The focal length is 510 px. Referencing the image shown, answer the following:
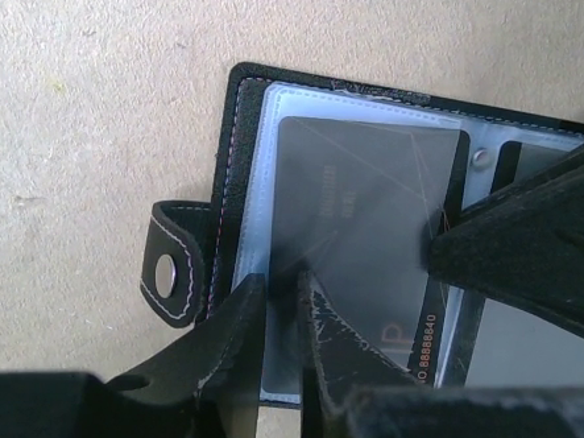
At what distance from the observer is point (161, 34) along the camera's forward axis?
14.0cm

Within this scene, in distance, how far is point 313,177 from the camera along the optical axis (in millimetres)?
149

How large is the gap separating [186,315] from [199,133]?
0.171 ft

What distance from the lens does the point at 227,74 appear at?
14.4cm

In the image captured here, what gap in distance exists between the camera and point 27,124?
0.142 metres

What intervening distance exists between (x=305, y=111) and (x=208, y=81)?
0.028m

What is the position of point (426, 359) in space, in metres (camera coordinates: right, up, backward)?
(0.043, -0.045, -0.164)

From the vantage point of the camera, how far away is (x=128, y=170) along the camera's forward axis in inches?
5.80

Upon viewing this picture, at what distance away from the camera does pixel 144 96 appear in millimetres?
143

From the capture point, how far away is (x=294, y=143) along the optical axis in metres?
0.147

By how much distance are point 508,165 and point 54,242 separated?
136mm

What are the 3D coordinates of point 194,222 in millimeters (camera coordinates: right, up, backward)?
(-28, -1, -150)

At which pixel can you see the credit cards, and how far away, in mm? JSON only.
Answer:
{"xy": [363, 206], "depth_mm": 151}

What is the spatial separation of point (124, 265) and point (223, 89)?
0.195 feet

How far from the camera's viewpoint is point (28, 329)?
155 millimetres
